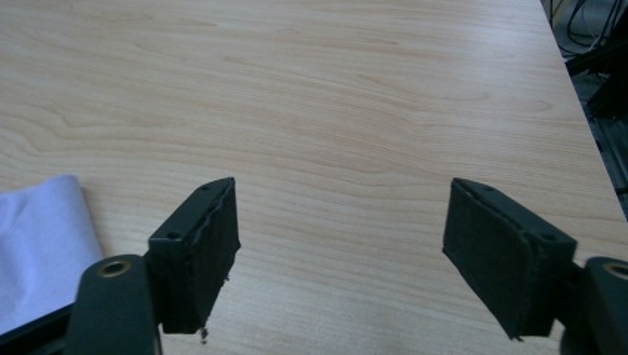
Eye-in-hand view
Measured from the camera, the closer of the surface at (x=613, y=126) and the surface at (x=366, y=302) is the surface at (x=366, y=302).
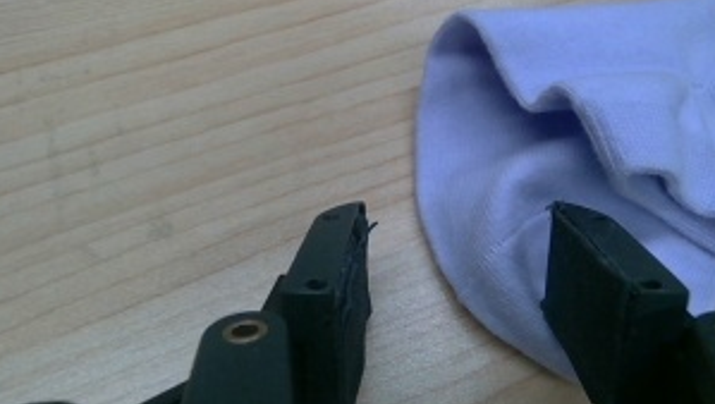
Measured from the camera, the closer of the surface at (x=206, y=27) and the surface at (x=673, y=49) is the surface at (x=673, y=49).
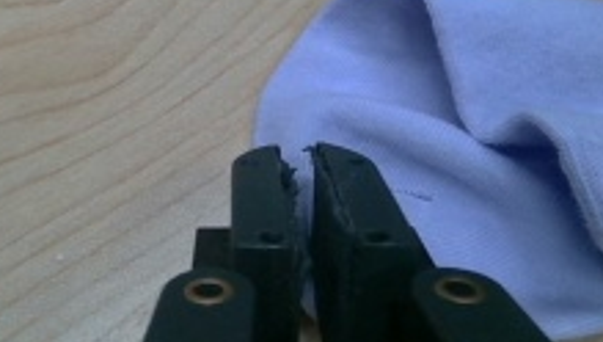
Measured from the camera, the closer of the surface at (x=265, y=177) and the surface at (x=430, y=45) is the surface at (x=265, y=177).
